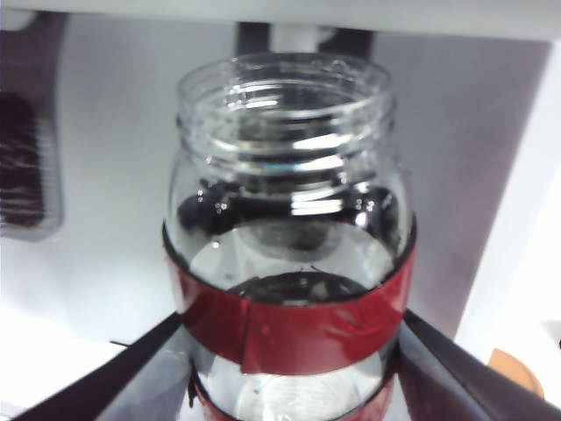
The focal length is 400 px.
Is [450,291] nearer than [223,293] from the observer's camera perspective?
No

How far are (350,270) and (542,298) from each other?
0.32 meters

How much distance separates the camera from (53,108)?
0.13 metres

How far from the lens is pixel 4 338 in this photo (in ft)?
0.73

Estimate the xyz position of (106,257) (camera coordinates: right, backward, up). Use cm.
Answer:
(-7.8, -17.5, -2.1)

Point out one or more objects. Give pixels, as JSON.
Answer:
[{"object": "gray-black baffle", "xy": [351, 42]}, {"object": "water bottle", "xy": [289, 220]}]

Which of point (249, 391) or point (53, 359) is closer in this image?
point (249, 391)

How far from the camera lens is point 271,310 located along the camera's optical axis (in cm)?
6.8

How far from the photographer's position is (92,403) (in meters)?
0.07

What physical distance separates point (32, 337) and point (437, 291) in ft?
0.75

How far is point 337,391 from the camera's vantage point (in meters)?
0.08

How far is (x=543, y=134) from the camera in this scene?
97mm

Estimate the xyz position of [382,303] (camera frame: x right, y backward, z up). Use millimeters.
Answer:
(18, -75, -18)

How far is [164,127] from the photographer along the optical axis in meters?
0.13

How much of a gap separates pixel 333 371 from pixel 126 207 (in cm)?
11.0

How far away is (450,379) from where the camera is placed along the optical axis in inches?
2.71

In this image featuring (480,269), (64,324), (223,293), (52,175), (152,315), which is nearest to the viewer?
(223,293)

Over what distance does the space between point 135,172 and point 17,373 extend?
0.584ft
